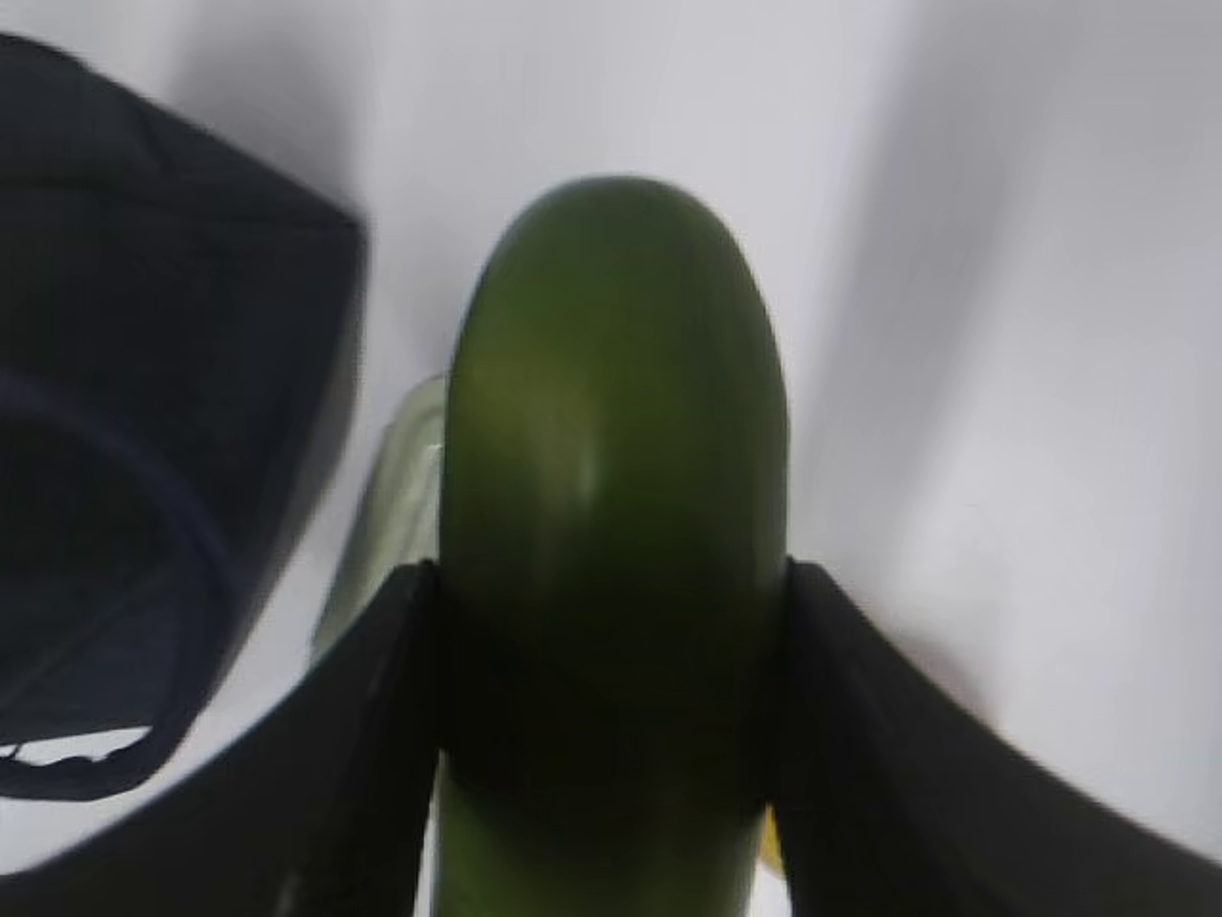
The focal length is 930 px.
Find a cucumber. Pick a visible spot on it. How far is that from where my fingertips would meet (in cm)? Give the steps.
Where the fingertips would meet: pixel (606, 620), depth ≈ 12.1 cm
Cucumber: pixel (617, 425), depth ≈ 9.2 cm
Ahead = object depth - fingertip depth = 9.2 - 12.1 = -2.9 cm
Right of the fingertips ≈ 0.1 cm
Down from the fingertips ≈ -2.5 cm
Distance = sqrt(ahead^2 + right^2 + down^2) = sqrt((-2.9)^2 + 0.1^2 + (-2.5)^2) = 3.8 cm
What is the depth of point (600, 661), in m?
0.10
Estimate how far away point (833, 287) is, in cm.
31.8
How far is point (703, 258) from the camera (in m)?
0.10
